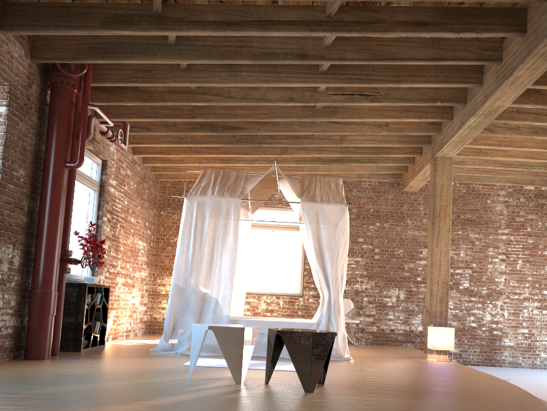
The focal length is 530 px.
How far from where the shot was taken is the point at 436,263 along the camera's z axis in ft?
26.2

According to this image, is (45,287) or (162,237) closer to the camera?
(45,287)

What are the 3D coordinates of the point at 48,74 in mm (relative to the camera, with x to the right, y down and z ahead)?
(-2416, -1388, 6080)

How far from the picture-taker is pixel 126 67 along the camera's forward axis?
6452 mm

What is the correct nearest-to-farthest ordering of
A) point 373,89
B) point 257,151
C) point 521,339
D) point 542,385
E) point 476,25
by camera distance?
point 476,25 < point 373,89 < point 542,385 < point 257,151 < point 521,339

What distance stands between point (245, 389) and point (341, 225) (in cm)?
347

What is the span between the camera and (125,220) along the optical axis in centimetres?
901

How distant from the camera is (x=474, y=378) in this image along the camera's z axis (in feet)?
18.4

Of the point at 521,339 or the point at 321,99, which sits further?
the point at 521,339

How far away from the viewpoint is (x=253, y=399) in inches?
149

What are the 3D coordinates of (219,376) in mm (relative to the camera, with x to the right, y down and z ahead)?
(-499, 1595, 4895)

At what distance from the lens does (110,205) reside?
327 inches

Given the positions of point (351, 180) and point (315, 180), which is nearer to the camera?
point (315, 180)

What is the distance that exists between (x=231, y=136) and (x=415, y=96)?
3.09m

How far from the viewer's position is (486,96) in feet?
20.1

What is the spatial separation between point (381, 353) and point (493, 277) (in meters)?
3.55

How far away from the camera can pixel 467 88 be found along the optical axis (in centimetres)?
687

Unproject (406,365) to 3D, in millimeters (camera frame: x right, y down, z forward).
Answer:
(1714, 2056, 6632)

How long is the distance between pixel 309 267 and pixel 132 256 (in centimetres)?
340

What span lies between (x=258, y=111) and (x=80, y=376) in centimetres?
430

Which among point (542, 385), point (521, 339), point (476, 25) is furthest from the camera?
point (521, 339)

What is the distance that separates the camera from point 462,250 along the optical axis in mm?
10597

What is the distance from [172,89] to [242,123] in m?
1.40
